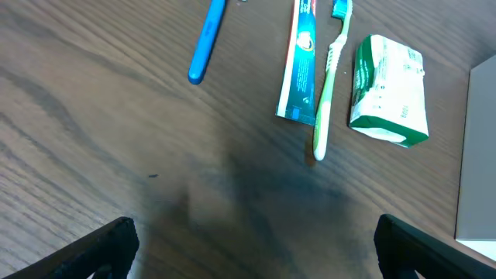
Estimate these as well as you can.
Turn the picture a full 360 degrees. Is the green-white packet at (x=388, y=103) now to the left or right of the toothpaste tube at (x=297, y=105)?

right

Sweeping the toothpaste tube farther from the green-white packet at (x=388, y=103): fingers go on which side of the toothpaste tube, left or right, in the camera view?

right

